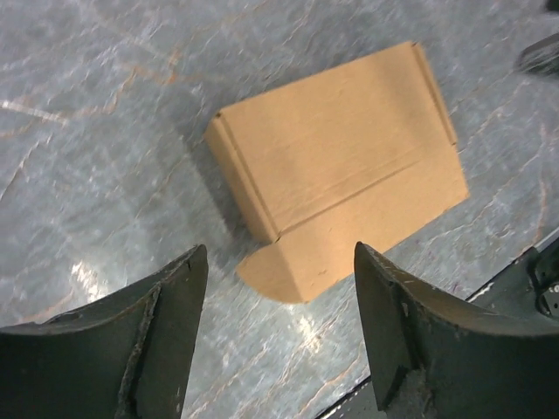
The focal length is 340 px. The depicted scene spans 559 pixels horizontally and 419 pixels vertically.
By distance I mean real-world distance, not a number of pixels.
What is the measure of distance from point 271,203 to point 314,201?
3.2 centimetres

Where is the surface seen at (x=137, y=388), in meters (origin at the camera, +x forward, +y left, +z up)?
(0.079, 0.034, -0.042)

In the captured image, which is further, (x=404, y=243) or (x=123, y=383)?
(x=404, y=243)

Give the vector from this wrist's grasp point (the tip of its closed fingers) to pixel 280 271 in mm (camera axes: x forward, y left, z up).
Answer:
(81, 0, -22)

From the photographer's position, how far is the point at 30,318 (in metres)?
0.218

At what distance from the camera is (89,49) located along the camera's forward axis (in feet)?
0.782

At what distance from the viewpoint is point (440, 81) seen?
351 millimetres

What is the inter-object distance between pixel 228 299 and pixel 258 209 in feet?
0.278

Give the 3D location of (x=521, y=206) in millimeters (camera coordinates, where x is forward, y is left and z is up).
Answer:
(384, -268, 4)

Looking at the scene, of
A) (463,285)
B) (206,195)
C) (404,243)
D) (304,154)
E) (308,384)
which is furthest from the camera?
(463,285)

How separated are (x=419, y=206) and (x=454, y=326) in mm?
220

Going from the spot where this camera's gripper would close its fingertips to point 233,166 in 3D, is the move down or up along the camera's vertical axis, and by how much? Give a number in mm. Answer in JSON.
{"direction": "up", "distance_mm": 48}

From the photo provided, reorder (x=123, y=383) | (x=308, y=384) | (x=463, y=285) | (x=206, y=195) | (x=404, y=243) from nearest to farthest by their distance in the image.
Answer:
(x=123, y=383) → (x=206, y=195) → (x=308, y=384) → (x=404, y=243) → (x=463, y=285)

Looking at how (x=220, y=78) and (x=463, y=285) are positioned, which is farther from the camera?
(x=463, y=285)

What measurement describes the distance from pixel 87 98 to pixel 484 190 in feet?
1.241

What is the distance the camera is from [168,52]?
25.7cm

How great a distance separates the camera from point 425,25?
349mm

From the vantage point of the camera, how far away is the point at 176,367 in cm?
10.8

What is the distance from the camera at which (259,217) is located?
224 millimetres

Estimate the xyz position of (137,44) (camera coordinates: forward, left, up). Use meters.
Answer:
(0.250, 0.109, 0.122)

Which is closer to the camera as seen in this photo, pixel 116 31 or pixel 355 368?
pixel 116 31

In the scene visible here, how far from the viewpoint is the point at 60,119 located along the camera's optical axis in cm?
23.0

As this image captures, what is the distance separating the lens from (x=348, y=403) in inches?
11.54

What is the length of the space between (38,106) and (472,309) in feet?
0.888

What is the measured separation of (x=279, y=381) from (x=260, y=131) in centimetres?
19.6

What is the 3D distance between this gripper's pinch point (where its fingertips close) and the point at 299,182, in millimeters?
93

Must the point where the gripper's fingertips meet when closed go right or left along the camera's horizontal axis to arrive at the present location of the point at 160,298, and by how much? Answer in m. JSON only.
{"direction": "left", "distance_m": 0.032}
